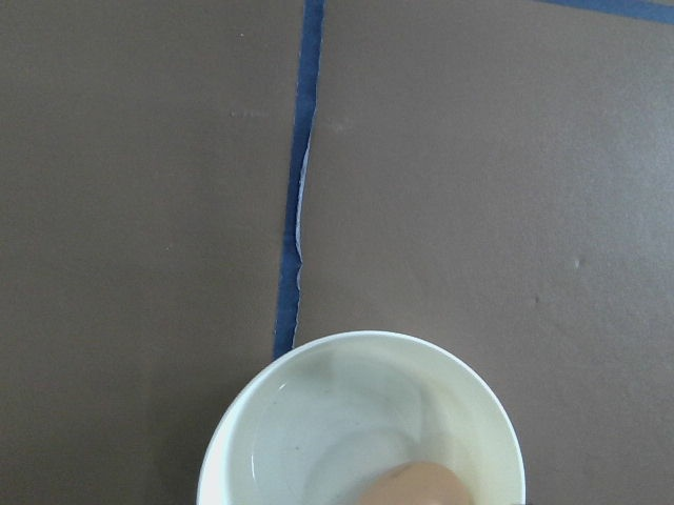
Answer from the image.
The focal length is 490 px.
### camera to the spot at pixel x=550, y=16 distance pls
25.0 cm

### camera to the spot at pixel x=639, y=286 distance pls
24.9 cm

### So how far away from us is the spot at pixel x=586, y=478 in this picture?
24.1 cm

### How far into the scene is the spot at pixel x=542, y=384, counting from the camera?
24.0 cm

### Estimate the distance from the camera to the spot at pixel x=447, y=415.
22.5 cm

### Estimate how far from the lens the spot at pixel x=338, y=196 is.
23.1 cm

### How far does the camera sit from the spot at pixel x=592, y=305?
24.5 cm

